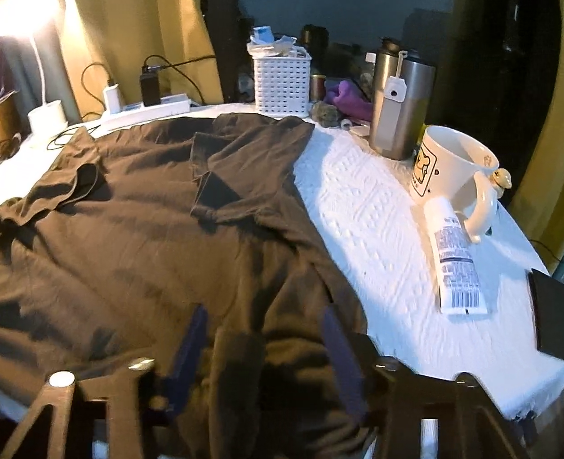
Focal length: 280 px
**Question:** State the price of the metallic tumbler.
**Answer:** Can't tell from the photo

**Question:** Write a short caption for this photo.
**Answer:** Dark garment spread on a cluttered table

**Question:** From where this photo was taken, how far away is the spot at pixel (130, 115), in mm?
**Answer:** 451

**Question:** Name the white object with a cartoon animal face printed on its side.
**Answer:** A mug

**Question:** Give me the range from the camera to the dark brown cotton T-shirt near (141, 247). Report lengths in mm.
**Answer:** 226

